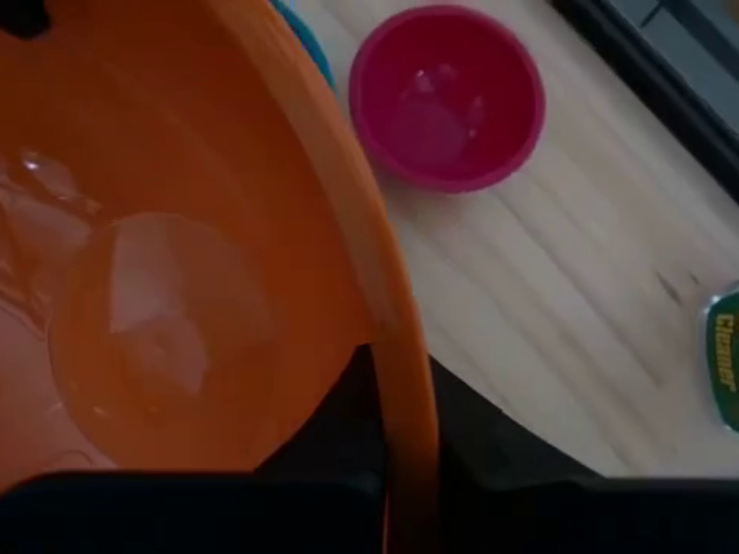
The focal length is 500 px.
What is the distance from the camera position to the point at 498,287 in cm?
33.6

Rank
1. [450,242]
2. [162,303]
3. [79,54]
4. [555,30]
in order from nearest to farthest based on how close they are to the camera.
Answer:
[79,54], [162,303], [450,242], [555,30]

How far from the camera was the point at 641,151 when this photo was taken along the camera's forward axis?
362 millimetres

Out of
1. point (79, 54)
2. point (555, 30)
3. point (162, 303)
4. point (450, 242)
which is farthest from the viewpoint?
point (555, 30)

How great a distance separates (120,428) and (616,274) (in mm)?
317

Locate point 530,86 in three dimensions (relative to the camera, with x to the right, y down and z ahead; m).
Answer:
(0.096, -0.114, 0.305)

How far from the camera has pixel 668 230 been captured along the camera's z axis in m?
0.356

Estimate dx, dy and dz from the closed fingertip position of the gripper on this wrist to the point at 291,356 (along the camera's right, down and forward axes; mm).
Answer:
(-26, 3, 28)

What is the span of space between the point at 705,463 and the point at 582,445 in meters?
0.084

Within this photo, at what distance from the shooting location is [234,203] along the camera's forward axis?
13.6 cm

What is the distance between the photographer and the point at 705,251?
14.03 inches

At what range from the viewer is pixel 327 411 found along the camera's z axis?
2.91 inches

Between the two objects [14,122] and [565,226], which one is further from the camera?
[565,226]

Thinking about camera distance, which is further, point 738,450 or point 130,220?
point 738,450

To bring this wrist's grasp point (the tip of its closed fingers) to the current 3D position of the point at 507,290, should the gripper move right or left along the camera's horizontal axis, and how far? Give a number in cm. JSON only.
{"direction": "right", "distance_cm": 8.6}

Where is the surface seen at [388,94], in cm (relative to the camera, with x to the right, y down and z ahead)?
(1.2, -11.6, 32.0)

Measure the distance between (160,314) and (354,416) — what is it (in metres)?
0.095

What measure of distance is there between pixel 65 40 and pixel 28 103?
0.023 metres

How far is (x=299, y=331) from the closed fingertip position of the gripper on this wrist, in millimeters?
35

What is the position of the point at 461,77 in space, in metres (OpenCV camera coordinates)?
(0.059, -0.129, 0.328)

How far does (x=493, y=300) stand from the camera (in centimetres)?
33.4

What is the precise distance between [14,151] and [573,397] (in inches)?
12.78

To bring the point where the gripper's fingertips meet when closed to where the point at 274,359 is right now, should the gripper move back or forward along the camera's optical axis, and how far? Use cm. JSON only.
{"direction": "forward", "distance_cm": 3.2}

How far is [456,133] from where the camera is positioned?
0.334 m

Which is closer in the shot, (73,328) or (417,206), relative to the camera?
(73,328)

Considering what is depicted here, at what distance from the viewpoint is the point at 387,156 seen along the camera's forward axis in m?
0.291

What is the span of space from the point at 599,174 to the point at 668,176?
0.051 meters
